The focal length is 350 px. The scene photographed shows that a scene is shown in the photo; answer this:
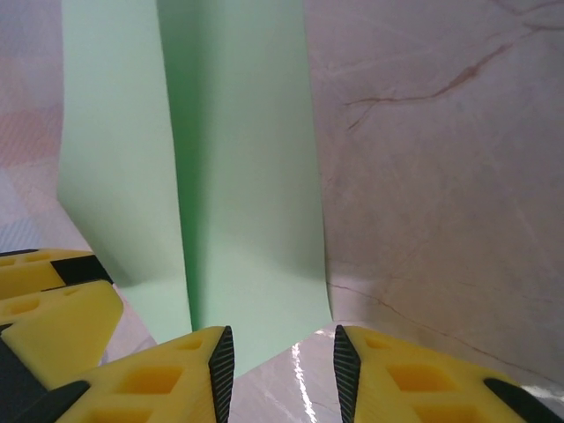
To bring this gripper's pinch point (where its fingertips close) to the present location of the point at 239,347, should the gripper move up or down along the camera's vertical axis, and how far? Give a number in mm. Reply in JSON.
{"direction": "down", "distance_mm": 24}

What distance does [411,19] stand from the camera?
0.06 meters

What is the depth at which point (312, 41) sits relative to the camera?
7.4 cm

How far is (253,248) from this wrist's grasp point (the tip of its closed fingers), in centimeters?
3.4

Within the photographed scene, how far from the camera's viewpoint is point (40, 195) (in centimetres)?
25.3

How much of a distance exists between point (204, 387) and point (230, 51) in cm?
7.8

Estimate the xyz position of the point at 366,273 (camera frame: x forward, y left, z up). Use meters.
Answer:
(0.090, -0.023, -0.016)

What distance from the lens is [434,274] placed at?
78 mm

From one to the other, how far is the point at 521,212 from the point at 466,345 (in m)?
0.04

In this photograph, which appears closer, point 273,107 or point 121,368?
point 121,368

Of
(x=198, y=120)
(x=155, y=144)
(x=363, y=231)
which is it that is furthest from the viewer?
(x=155, y=144)

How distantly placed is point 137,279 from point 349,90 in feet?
0.43

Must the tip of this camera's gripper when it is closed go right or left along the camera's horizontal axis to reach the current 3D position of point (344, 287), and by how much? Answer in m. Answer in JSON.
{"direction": "right", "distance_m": 0.017}

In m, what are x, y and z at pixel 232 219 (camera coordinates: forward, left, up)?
(0.117, 0.015, -0.002)

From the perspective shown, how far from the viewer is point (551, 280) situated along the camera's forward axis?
6.3 centimetres

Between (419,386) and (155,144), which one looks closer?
(419,386)

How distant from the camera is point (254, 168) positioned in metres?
0.10

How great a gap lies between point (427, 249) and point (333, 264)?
2.7 centimetres

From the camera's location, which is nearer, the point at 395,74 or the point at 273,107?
the point at 395,74

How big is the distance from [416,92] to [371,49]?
0.040 feet

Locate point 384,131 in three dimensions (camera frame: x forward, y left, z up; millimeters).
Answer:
(72, -22, 17)

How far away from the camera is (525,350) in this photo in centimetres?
7.1

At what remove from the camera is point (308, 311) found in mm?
111

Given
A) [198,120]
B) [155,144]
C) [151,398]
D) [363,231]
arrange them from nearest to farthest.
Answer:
[151,398] → [363,231] → [198,120] → [155,144]

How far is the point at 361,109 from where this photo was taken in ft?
0.24

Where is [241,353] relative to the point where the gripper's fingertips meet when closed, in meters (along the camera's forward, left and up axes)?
(0.059, 0.017, -0.027)

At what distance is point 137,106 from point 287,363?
0.364 ft
